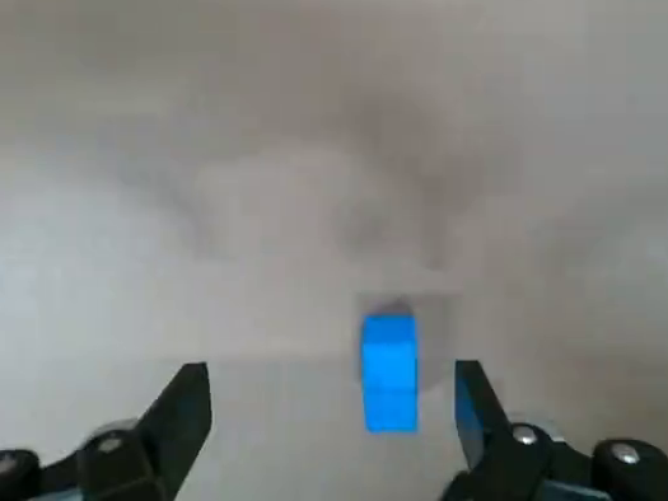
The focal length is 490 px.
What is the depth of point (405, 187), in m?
0.175
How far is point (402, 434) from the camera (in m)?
0.207
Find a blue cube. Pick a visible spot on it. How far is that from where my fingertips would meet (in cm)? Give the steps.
Where the fingertips would meet: pixel (336, 370), depth ≈ 15.6 cm
Blue cube: pixel (391, 373), depth ≈ 17.0 cm
Forward = object depth - fingertip depth = 17.0 - 15.6 = 1.4 cm
Right of the fingertips ≈ 1.8 cm
Down from the fingertips ≈ 0.6 cm
Straight-line distance = √(forward² + right² + down²) = √(1.4² + 1.8² + 0.6²) = 2.4 cm
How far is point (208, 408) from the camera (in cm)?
14.1
